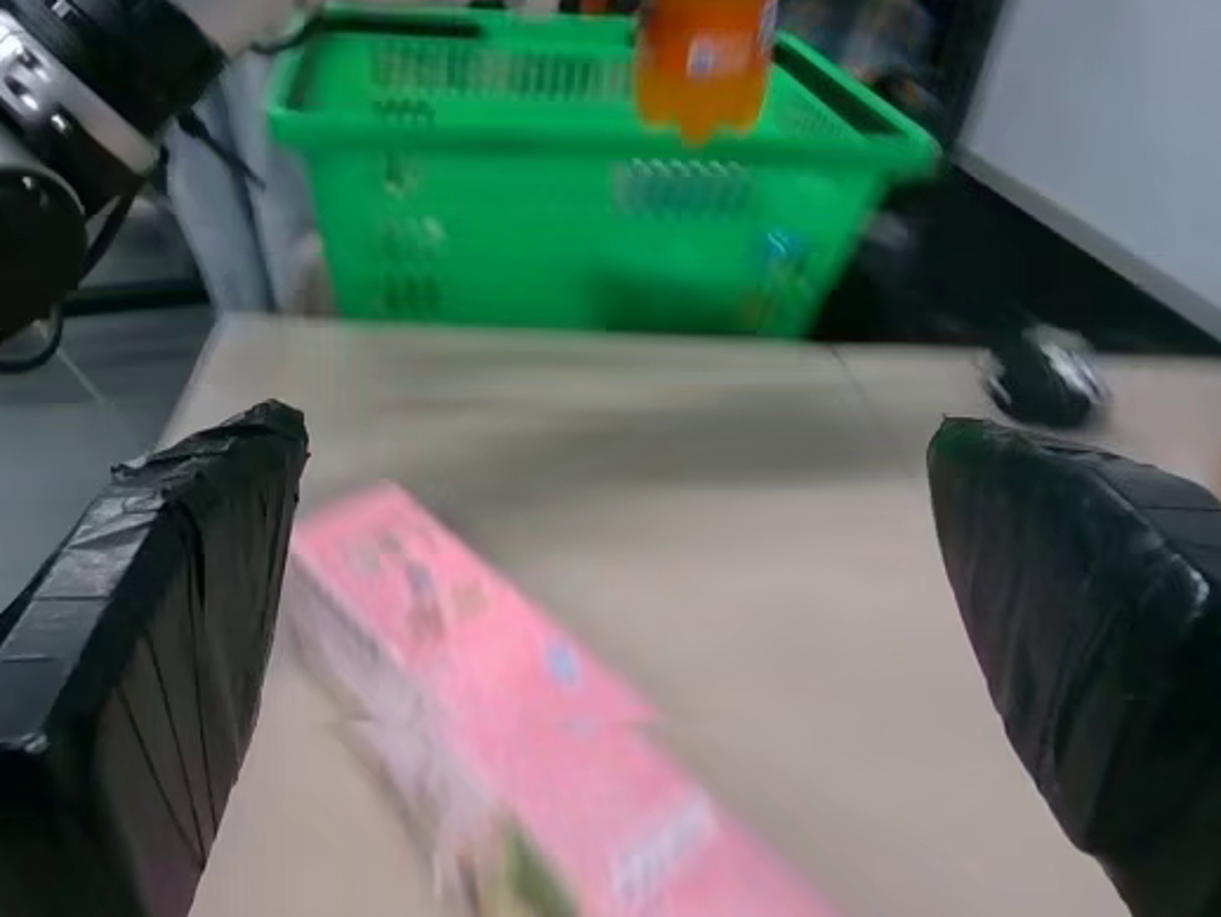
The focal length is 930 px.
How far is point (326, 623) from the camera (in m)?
0.33
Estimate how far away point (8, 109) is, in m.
0.29
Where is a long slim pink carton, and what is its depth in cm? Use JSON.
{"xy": [555, 819], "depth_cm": 24.7}
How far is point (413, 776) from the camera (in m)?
0.30
